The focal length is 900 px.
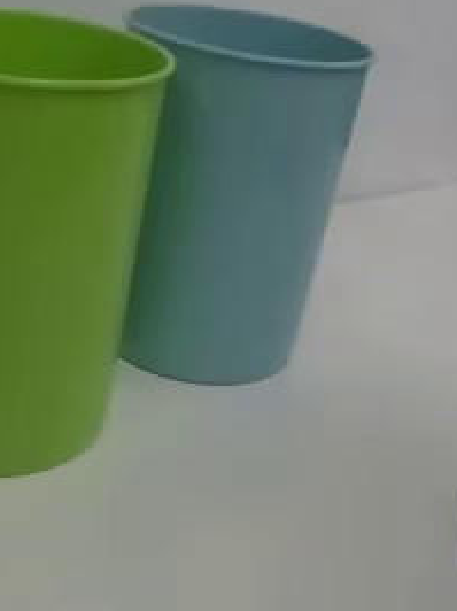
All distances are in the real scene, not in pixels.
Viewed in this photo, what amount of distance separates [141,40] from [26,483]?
251mm

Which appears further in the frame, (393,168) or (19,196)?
(393,168)

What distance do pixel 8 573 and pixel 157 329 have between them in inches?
8.14

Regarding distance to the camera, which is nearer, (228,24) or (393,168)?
(228,24)

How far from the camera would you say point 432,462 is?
1.858 ft

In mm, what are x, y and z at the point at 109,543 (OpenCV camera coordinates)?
(-60, 118, 452)

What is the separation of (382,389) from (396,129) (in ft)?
1.164

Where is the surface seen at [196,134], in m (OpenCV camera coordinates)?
(-0.019, -0.099, 0.520)

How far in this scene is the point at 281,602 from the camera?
43.5 centimetres

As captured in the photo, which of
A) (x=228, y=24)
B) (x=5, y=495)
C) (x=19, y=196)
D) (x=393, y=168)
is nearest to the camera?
(x=19, y=196)

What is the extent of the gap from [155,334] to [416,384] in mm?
194

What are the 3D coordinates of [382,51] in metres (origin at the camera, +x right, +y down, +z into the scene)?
(0.139, -0.233, 0.833)

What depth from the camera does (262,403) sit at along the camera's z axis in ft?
1.959

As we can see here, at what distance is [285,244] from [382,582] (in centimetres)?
20.8

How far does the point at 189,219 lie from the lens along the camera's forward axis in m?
0.545

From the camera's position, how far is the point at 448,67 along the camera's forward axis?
0.907 m

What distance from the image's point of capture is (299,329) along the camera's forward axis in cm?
69.8

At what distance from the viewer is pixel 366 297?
770 mm

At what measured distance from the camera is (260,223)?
0.549m

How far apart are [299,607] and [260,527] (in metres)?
0.058

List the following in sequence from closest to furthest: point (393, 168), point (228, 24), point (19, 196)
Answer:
point (19, 196)
point (228, 24)
point (393, 168)

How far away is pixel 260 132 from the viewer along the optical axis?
518 millimetres
